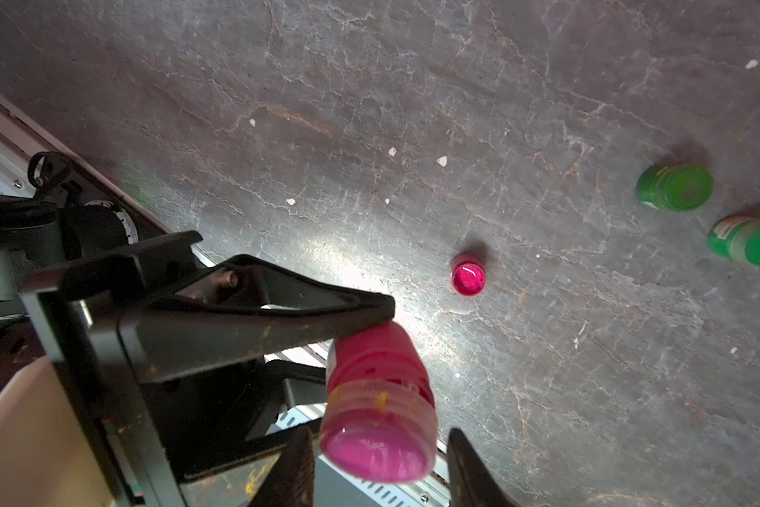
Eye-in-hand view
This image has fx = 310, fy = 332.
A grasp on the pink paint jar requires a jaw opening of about 3.3cm.
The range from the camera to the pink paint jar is 9.4cm.
